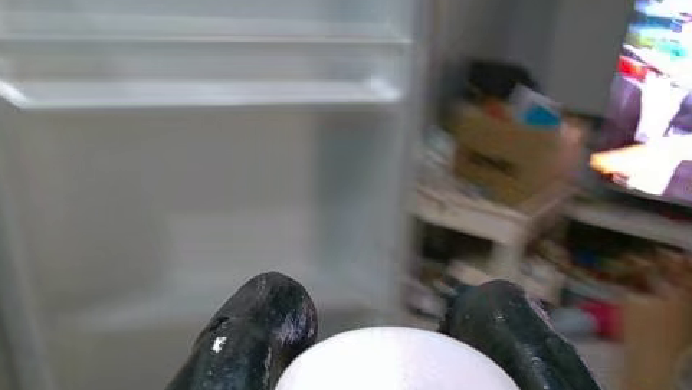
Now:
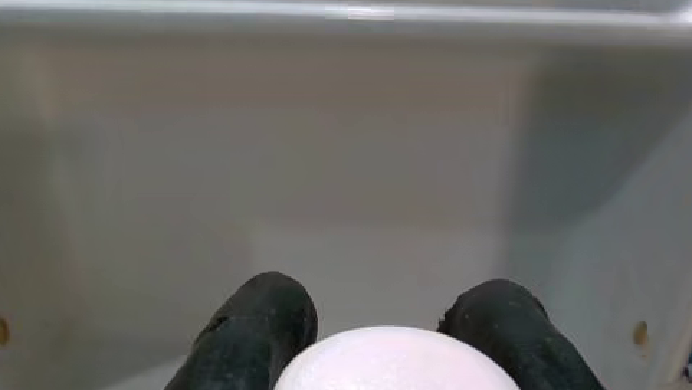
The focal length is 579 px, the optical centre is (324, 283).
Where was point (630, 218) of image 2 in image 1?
[385, 195]
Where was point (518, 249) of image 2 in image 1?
[337, 218]
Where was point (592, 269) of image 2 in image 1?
[374, 225]
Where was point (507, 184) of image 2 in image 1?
[326, 184]
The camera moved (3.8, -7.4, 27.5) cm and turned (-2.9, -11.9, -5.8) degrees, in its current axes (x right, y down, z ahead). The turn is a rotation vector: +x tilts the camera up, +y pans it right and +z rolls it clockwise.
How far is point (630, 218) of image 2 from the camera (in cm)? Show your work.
Match in image 1: (385, 195)
Lens distortion: small
Corrected for the turn = (385, 195) rotated by (2.9, 11.9, 5.8) degrees = (523, 173)
Parallax in x = 523 - 630 = -107 px
Pixels from centre = 523 - 324 = 199 px
Depth = (focal length · move right - pixels from centre · move ahead) / parallax = (579 · 3.8 - 199 · 27.5) / (-107) = (2200.2 - 5472.5) / (-107) = -3272.3 / (-107) = 30.6 cm
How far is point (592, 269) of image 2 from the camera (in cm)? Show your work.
Match in image 1: (374, 225)
Lens distortion: small
Corrected for the turn = (374, 225) rotated by (2.9, 11.9, 5.8) degrees = (507, 204)
Parallax in x = 507 - 592 = -85 px
Pixels from centre = 507 - 324 = 183 px
Depth = (focal length · move right - pixels from centre · move ahead) / parallax = (579 · 3.8 - 183 · 27.5) / (-85) = (2200.2 - 5032.5) / (-85) = -2832.3 / (-85) = 33.3 cm
